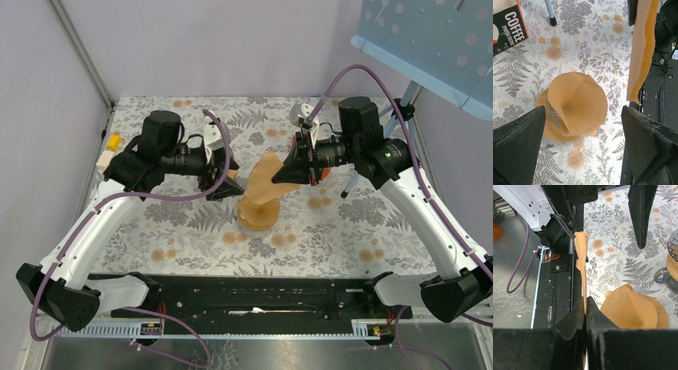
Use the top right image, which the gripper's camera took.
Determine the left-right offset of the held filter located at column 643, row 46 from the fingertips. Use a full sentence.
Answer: The lateral move that lines the hand up with the held filter located at column 643, row 46 is 34 millimeters right.
